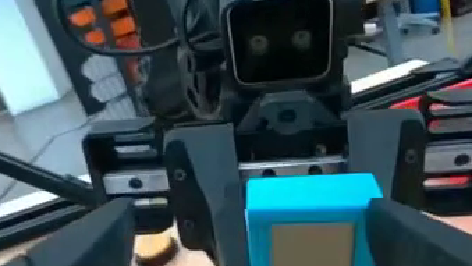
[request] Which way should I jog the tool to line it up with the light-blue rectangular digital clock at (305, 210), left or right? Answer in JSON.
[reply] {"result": "right"}
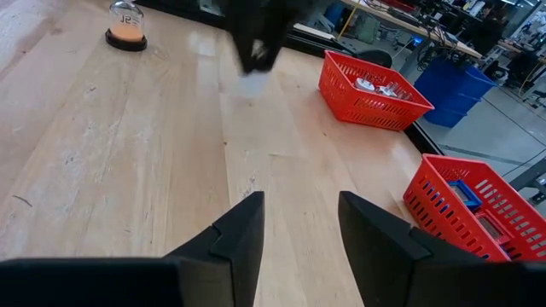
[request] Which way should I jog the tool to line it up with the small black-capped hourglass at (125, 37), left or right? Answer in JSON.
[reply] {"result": "left"}
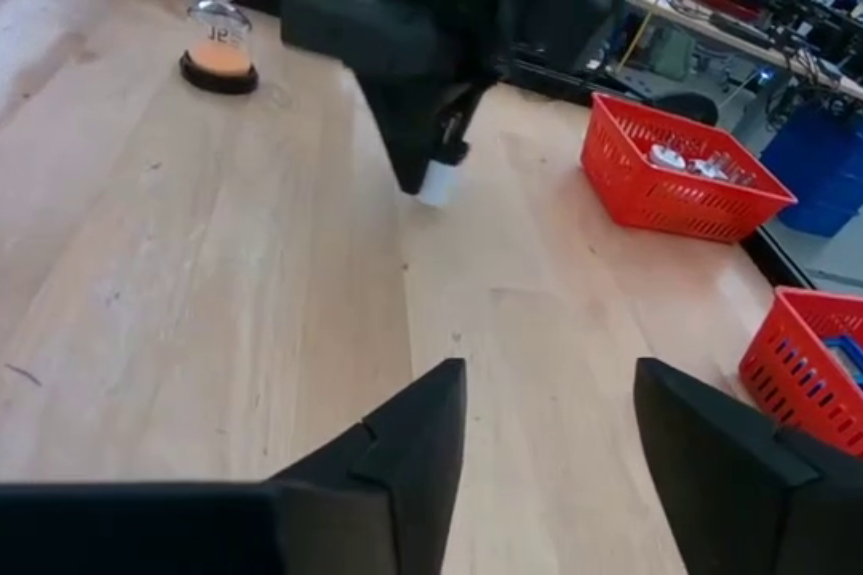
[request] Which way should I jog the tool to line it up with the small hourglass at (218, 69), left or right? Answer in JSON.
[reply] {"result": "left"}
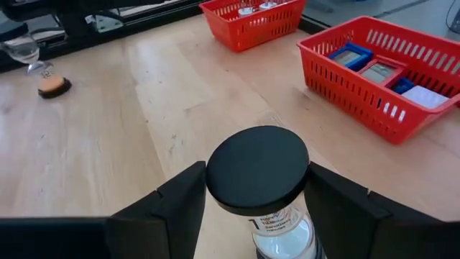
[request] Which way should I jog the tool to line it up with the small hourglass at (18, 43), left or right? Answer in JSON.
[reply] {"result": "left"}
